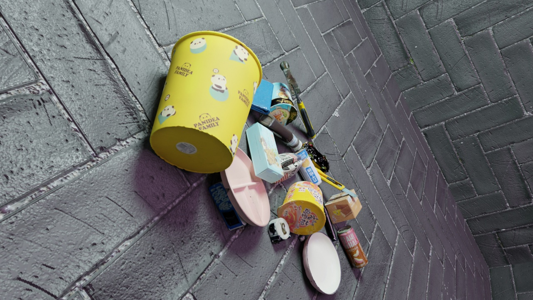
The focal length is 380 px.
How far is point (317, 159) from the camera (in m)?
1.377
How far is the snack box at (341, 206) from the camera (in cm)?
138.3
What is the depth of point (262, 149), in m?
1.094
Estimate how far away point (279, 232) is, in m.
1.072
